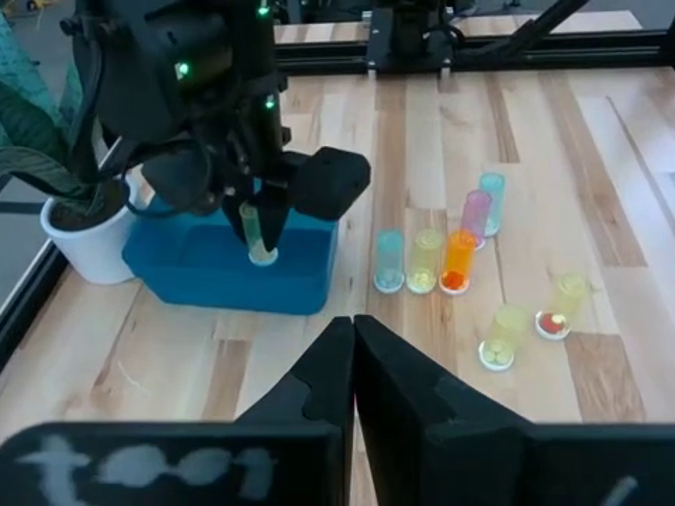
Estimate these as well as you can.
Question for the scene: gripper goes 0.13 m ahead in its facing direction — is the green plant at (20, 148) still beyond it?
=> yes
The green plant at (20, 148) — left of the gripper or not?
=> yes
